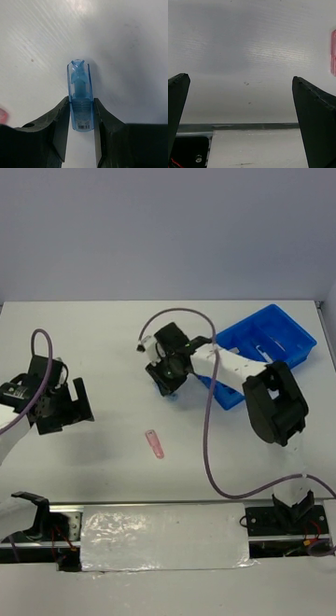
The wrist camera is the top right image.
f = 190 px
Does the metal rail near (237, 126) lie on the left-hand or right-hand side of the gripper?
left
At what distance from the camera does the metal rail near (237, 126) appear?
33.3 centimetres
